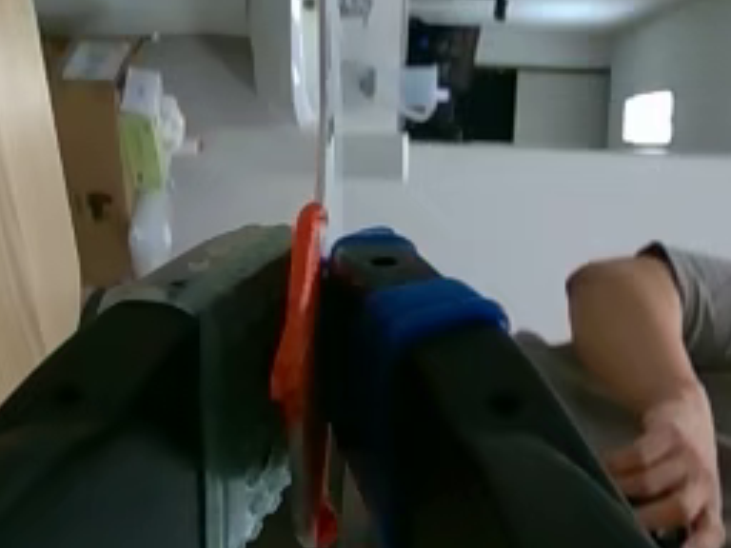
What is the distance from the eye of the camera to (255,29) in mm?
2169

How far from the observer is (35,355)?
23.34 inches

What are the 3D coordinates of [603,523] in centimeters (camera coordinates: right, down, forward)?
(1.6, 1.7, 7.5)

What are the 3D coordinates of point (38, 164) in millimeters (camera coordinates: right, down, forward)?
(-165, -56, 572)

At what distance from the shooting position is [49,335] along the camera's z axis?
0.613 metres

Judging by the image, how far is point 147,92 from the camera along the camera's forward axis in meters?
2.074

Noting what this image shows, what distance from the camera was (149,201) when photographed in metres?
2.195

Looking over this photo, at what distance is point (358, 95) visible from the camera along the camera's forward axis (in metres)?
2.470

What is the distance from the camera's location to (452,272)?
8.208 ft

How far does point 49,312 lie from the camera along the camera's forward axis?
0.610 metres
